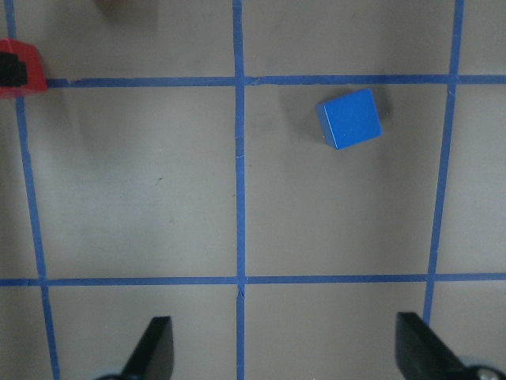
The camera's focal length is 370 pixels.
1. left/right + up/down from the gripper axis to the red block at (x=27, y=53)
Left: 24.8 cm, up: 17.3 cm
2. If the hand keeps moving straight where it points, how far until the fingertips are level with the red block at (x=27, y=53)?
Roughly 23.7 cm
